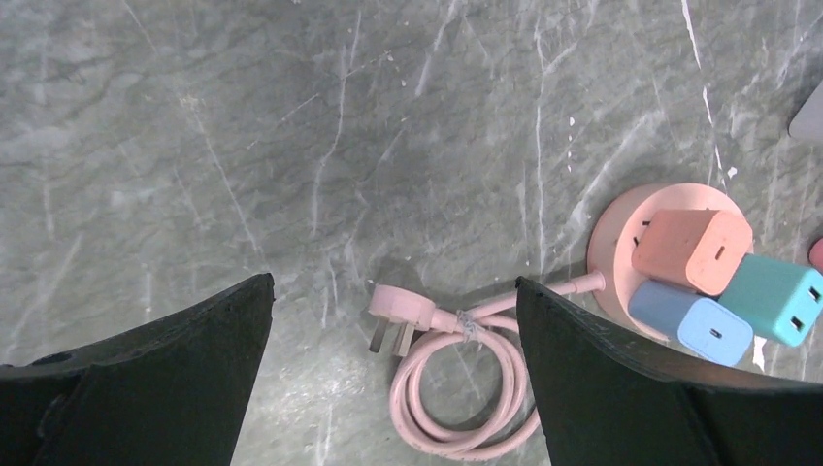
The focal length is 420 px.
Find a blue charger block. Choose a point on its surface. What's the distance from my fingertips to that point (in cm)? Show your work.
Where the fingertips would meet: at (393, 285), depth: about 14.9 cm
Blue charger block: at (687, 316), depth: about 21.3 cm
Ahead = object depth - fingertip depth = 21.3 - 14.9 = 6.4 cm
Right of the fingertips: about 14.9 cm
Down from the fingertips: about 2.4 cm
Distance = sqrt(ahead^2 + right^2 + down^2) = sqrt(6.4^2 + 14.9^2 + 2.4^2) = 16.4 cm
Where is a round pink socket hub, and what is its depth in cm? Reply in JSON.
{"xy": [618, 228], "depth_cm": 25.5}
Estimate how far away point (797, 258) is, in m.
0.31
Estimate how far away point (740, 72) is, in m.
0.29
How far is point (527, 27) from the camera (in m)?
0.26
